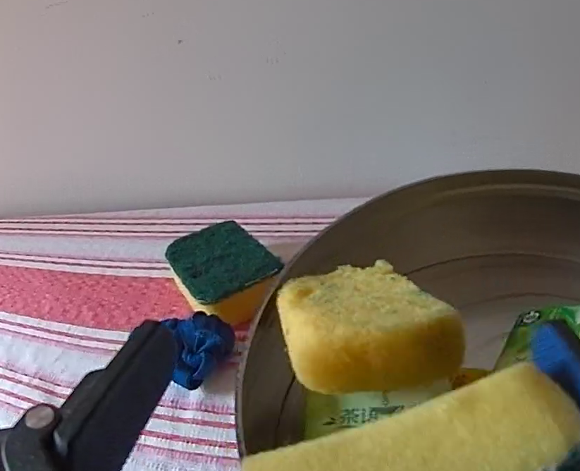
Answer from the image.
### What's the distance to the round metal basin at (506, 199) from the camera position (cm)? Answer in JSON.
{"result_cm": 24.0}

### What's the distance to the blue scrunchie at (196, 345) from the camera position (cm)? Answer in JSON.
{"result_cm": 22.2}

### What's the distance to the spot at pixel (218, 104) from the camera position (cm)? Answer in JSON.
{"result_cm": 33.1}

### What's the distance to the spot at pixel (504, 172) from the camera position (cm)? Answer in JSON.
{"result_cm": 23.7}

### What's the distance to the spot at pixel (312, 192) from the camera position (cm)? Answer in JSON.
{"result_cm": 36.8}

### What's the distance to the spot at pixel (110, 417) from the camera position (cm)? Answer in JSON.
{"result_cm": 8.4}

